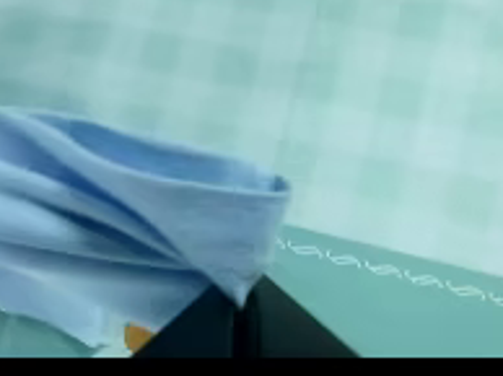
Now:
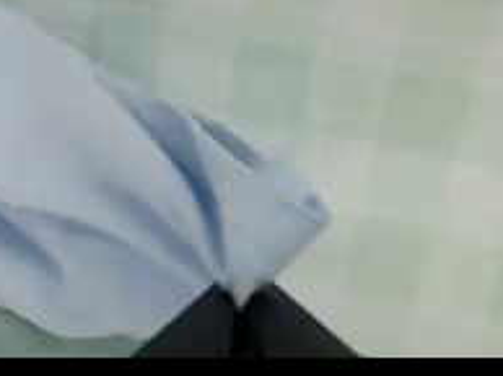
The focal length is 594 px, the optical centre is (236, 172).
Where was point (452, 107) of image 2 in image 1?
[499, 89]
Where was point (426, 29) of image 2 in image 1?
[480, 46]
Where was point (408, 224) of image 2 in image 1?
[477, 161]
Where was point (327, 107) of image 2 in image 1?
[423, 89]
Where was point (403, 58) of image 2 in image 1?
[467, 61]
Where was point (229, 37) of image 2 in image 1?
[365, 50]
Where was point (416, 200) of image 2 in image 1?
[481, 146]
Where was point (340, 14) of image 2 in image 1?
[430, 38]
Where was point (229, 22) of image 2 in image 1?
[365, 42]
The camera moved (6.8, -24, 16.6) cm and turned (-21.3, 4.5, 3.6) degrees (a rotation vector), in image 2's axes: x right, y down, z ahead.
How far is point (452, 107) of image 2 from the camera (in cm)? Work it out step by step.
Match in image 1: (499, 89)
Lens distortion: small
Corrected for the turn = (499, 89) rotated by (21.3, -4.5, -3.6) degrees = (463, -171)
Shift in y = -171 − 107 = -278 px
Pixels from centre = -171 − 172 = -343 px
Depth = (focal length × move down − pixels from centre × move ahead) / shift = (594 × (-24) − (-343) × 16.6) / (-278) = (-14256 − (-5693.8)) / (-278) = -8562.2 / (-278) = 30.8 cm
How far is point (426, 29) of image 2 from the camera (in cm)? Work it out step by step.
Match in image 1: (480, 46)
Lens distortion: small
Corrected for the turn = (480, 46) rotated by (21.3, -4.5, -3.6) degrees = (446, -226)
Shift in y = -226 − 29 = -255 px
Pixels from centre = -226 − 172 = -398 px
Depth = (focal length × move down − pixels from centre × move ahead) / shift = (594 × (-24) − (-398) × 16.6) / (-255) = (-14256 − (-6606.8)) / (-255) = -7649.2 / (-255) = 30.0 cm
